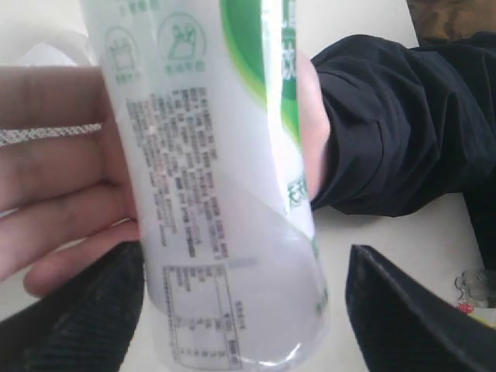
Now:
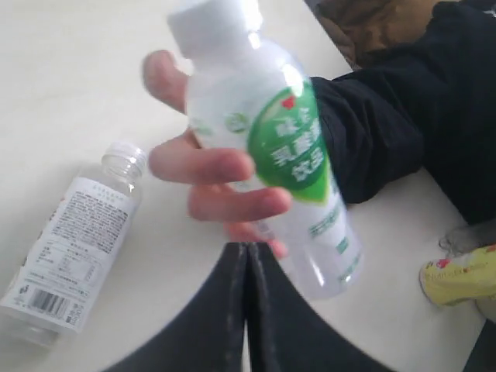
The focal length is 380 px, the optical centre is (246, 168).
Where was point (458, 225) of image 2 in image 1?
[474, 265]
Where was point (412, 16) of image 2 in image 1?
[491, 12]
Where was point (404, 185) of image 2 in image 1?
[436, 203]
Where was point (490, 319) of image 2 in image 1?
out of view
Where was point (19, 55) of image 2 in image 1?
out of view
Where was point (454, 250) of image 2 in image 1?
[467, 294]
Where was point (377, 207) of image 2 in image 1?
[404, 221]
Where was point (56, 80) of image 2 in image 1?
out of view
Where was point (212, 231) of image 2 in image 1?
hidden
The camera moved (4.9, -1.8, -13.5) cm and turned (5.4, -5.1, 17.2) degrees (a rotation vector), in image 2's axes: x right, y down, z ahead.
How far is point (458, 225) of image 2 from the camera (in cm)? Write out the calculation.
Same point in image 1: (474, 265)
Lens distortion: small
With the camera's turn undone = (474, 265) rotated by (-5.4, 5.1, -17.2) degrees = (554, 227)
Parallax in x = 554 - 458 = 96 px
Pixels from centre = 554 - 246 = 308 px
Depth = (focal length * move right - pixels from centre * move ahead) / parallax = (380 * 4.9 - 308 * (-13.5)) / 96 = (1862 - (-4158)) / 96 = 6020 / 96 = 62.7 cm
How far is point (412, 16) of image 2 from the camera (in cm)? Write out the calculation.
Same point in image 1: (491, 12)
Lens distortion: small
With the camera's turn undone = (491, 12) rotated by (-5.4, 5.1, -17.2) degrees = (475, -26)
Parallax in x = 475 - 412 = 63 px
Pixels from centre = 475 - 246 = 229 px
Depth = (focal length * move right - pixels from centre * move ahead) / parallax = (380 * 4.9 - 229 * (-13.5)) / 63 = (1862 - (-3091.5)) / 63 = 4953.5 / 63 = 78.6 cm
